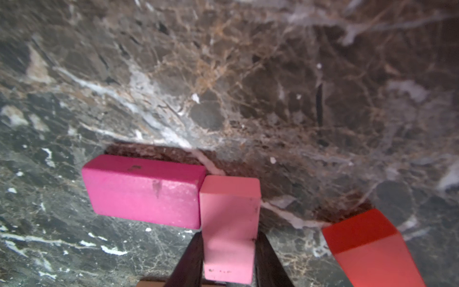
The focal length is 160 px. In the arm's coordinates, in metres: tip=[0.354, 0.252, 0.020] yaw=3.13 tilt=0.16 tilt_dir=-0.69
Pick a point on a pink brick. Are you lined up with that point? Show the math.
Pink brick: pixel (229, 216)
Going straight down, the gripper lands at: (228, 239)
Error right in the image ≈ 0.002 m
Error up in the image ≈ 0.023 m
Image right, in the arm's axes = (cos(yaw), sin(yaw)) = (cos(3.13), sin(3.13)) = (-1.000, 0.012)
Image up, in the arm's axes = (-sin(yaw), cos(yaw)) = (-0.012, -1.000)
Move = error right * image right + error up * image up = 0.002 * (-1.000, 0.012) + 0.023 * (-0.012, -1.000) = (-0.002, -0.023) m
Target = tip + move = (0.354, 0.252) + (-0.002, -0.023) = (0.352, 0.229) m
Length of the move = sqrt((-0.002)^2 + (-0.023)^2) = 0.023 m
Lined up (within 0.02 m)? 0.023 >= 0.02, so no
